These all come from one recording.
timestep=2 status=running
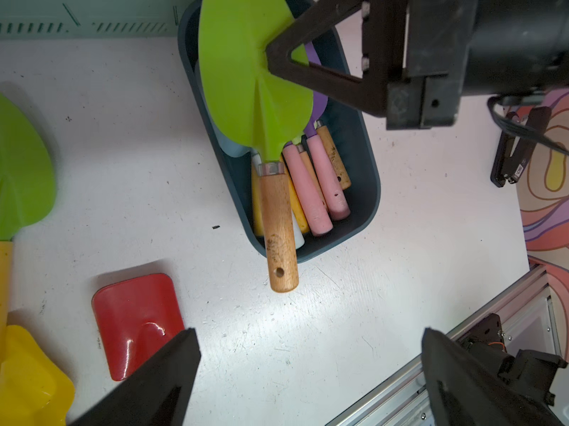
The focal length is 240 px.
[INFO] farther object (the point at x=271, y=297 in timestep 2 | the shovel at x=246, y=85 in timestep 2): the point at x=271, y=297 in timestep 2
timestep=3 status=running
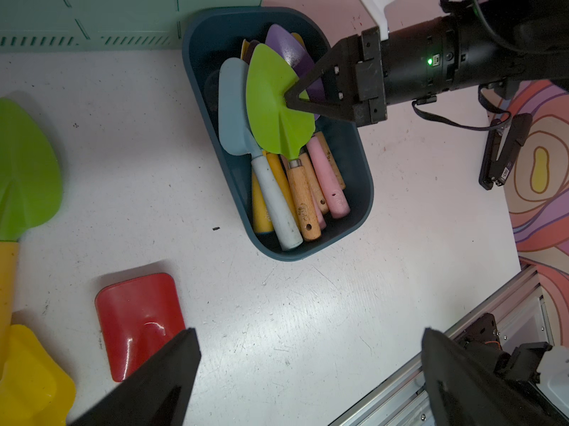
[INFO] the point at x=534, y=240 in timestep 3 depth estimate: 50.3 cm
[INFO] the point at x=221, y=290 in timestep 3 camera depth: 28.6 cm
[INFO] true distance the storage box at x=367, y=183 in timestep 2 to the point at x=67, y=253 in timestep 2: 30.7 cm
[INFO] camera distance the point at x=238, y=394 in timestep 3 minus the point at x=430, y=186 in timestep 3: -12.2 cm
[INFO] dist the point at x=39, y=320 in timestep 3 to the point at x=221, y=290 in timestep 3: 15.3 cm
